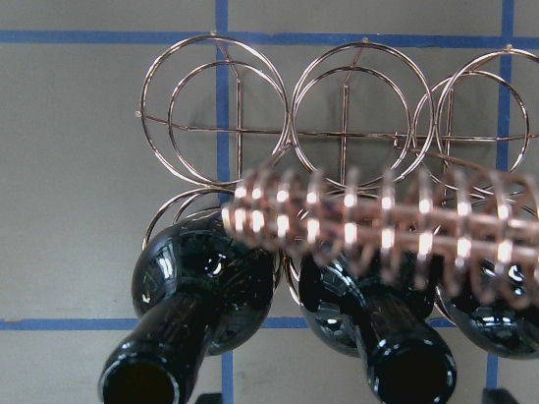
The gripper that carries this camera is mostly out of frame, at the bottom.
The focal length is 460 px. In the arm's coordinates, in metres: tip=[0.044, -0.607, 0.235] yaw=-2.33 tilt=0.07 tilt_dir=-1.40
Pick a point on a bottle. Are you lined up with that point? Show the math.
Bottle: pixel (217, 300)
Spot straight below the gripper: (334, 341)
Offset right in the image ≈ -0.053 m
Offset up in the image ≈ 0.028 m
Image right, in the arm's axes = (cos(yaw), sin(yaw)) = (cos(-2.33), sin(-2.33)) = (-0.688, -0.725)
Image up, in the arm's axes = (-sin(yaw), cos(yaw)) = (0.725, -0.688)
Move = offset right · image right + offset up · image up = -0.053 · (-0.688, -0.725) + 0.028 · (0.725, -0.688) = (0.057, 0.019) m
Goal = tip + move = (0.044, -0.607) + (0.057, 0.019) = (0.101, -0.588) m
Distance to move = √(0.057² + 0.019²) = 0.060 m
Lined up (within 0.02 m)? 0.060 ≥ 0.02, so no
